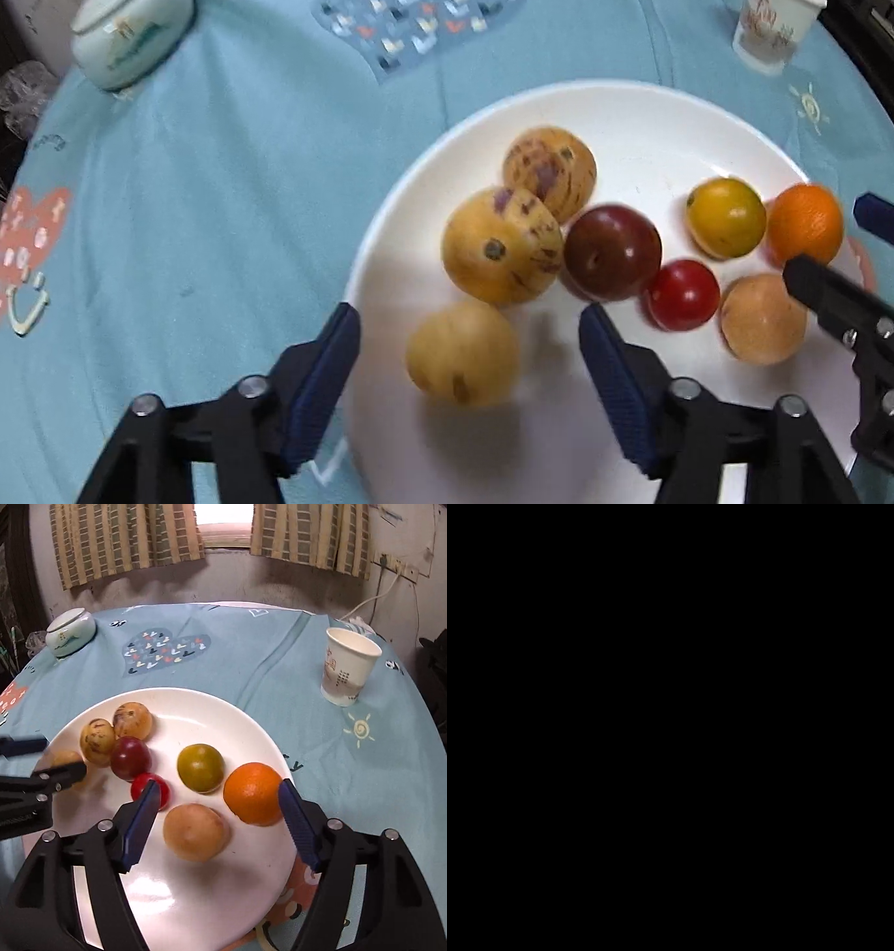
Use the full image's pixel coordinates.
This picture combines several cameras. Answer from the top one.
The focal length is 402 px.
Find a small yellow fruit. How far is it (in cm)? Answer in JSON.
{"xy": [464, 354], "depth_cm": 11.8}
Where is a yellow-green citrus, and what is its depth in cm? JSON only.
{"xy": [725, 219], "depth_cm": 14.9}
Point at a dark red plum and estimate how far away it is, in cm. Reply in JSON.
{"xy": [611, 251], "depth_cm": 14.1}
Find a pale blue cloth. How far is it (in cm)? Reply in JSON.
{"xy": [206, 195], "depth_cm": 19.8}
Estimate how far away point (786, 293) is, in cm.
13.0
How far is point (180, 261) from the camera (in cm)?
17.7
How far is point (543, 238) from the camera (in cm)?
14.1
